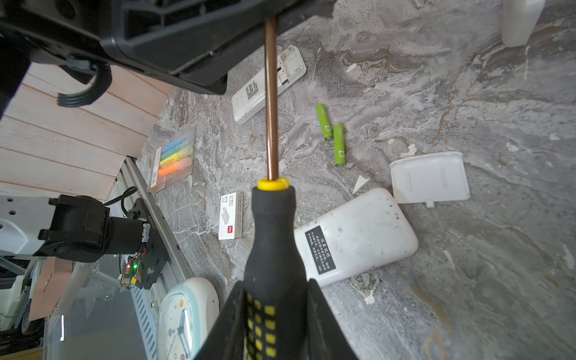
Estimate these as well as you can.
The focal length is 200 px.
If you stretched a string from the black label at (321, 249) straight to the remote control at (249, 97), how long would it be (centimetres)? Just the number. 23.0
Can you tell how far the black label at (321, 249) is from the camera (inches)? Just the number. 7.3
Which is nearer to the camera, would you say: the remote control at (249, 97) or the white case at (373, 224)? white case
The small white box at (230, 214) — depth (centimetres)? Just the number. 26.8
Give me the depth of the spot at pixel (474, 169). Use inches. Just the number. 6.0
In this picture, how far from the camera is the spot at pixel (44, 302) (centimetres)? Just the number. 57.3
